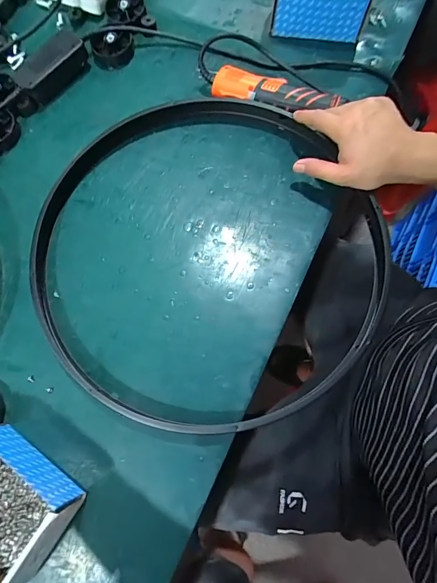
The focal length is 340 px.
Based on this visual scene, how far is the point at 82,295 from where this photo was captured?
0.444 m

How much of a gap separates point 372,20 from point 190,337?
0.544 metres

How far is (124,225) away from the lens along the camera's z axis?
47.6 cm

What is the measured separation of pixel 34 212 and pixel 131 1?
380 millimetres

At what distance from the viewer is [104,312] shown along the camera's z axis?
43.8 cm

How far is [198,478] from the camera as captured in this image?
0.381 meters

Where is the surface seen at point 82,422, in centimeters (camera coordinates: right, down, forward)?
(-16.4, 15.7, 39.8)

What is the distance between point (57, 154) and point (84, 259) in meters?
0.185

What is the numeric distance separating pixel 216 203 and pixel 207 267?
0.094 meters

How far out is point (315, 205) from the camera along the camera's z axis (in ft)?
1.522

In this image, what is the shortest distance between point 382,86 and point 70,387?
58.1cm

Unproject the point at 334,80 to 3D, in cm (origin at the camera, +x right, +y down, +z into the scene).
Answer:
(16.1, -29.9, 50.1)

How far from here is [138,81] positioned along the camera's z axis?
0.534 metres

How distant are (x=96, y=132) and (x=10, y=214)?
0.179 metres

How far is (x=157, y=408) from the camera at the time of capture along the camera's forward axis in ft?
1.313

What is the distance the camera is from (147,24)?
0.537 metres

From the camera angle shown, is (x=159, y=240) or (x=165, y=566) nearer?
(x=165, y=566)

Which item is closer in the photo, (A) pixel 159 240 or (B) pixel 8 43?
(A) pixel 159 240

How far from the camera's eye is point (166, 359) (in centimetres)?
42.1

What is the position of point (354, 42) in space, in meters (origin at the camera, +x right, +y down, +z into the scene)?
(0.199, -0.369, 0.527)

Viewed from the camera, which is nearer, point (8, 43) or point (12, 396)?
point (12, 396)

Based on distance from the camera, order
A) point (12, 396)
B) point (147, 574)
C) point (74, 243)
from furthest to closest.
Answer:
1. point (74, 243)
2. point (12, 396)
3. point (147, 574)

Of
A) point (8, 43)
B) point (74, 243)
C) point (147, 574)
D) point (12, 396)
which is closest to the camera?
point (147, 574)
